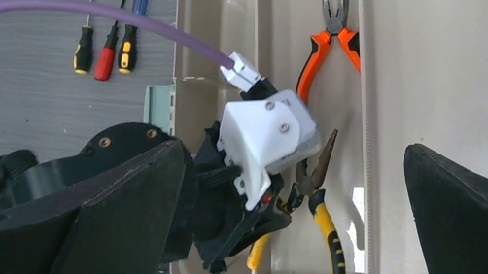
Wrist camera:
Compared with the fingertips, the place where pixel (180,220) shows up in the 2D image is lower.
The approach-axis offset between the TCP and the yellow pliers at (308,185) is 3.5 inches.
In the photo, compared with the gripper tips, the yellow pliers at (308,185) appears lower.
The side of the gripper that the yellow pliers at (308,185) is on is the right.
